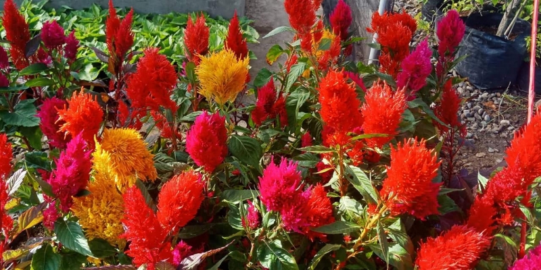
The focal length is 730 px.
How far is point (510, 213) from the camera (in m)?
1.055
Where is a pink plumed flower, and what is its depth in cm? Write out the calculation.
Pixel: (71, 172)
Endpoints: (60, 209), (81, 134)
Span in the image = √((81 − 60)² + (209 − 134)²) = 78 px
Real span ≈ 10.4 cm
Depth = focal length × real span / span in the image = 730 × 10.4 / 78 = 97.3 cm
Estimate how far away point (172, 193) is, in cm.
90.9
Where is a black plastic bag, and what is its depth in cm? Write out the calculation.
Pixel: (491, 52)
Endpoints: (483, 88), (500, 13)
Span in the image = √((500 − 483)² + (88 − 13)²) = 77 px
Real span ≈ 30.9 cm
Depth = focal length × real span / span in the image = 730 × 30.9 / 77 = 292.9 cm
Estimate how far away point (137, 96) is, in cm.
118.2
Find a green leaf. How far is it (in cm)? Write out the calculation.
Pixel: (337, 227)
Endpoints: (312, 229), (358, 226)
Span in the image = √((358 − 312)² + (229 − 226)²) = 46 px
Real span ≈ 6.7 cm
Depth = focal length × real span / span in the image = 730 × 6.7 / 46 = 106.3 cm
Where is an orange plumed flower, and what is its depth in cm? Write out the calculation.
Pixel: (412, 180)
Endpoints: (411, 214), (412, 139)
Span in the image = √((412 − 411)² + (214 − 139)²) = 75 px
Real span ≈ 9.4 cm
Depth = focal length × real span / span in the image = 730 × 9.4 / 75 = 91.5 cm
